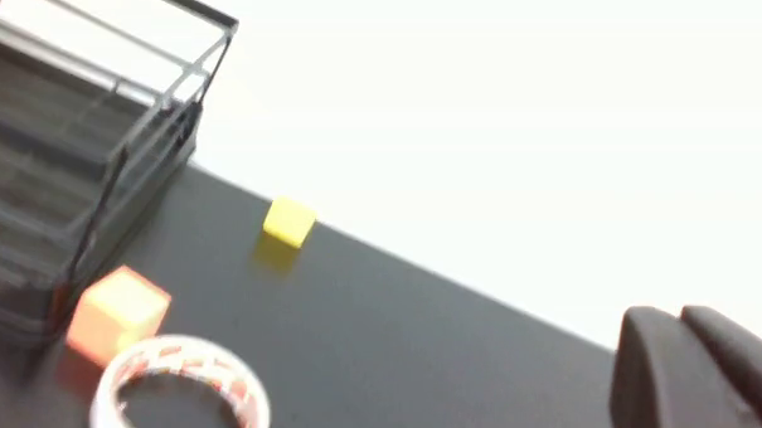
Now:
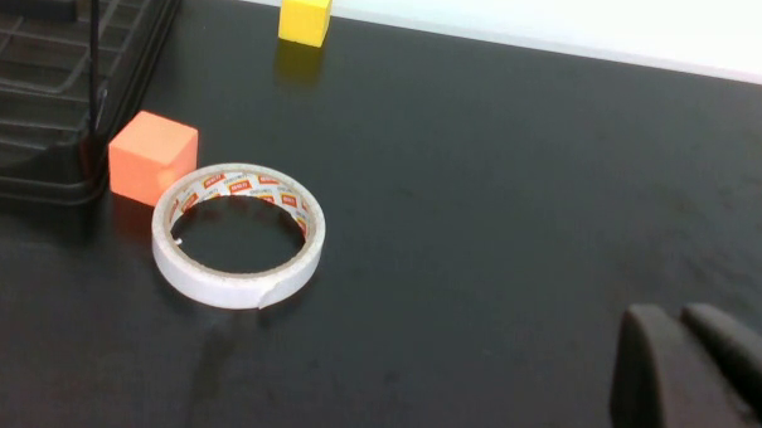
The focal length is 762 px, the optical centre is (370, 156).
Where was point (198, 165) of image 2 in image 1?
[159, 331]
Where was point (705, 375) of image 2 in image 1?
on the gripper
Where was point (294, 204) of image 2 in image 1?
[241, 395]
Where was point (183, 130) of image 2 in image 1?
[157, 296]
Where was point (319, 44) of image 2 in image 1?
[298, 245]
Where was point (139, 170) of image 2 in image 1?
[103, 325]
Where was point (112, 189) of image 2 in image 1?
[69, 337]
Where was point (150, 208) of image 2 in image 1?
[102, 365]
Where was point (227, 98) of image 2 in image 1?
[201, 274]
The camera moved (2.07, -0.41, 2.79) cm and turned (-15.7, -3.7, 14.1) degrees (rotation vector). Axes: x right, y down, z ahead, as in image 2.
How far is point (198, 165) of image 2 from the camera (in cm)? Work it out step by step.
Same point in image 1: (159, 331)
Lens distortion: small
With the camera's turn undone = (159, 331) rotated by (15.7, 3.7, -14.1) degrees = (238, 158)
Parallax in x = 238 - 198 = 40 px
Pixels from centre = 238 - 370 = -132 px
Depth = (focal length * move right - pixels from centre * move ahead) / parallax = (762 * 2.07 - (-132) * 2.79) / 40 = (1577.34 - (-368.28)) / 40 = 1945.62 / 40 = 48.6 cm
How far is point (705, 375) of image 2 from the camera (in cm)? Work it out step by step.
Same point in image 1: it moves with the camera, so can't triangulate
Depth ~ 9.1 cm
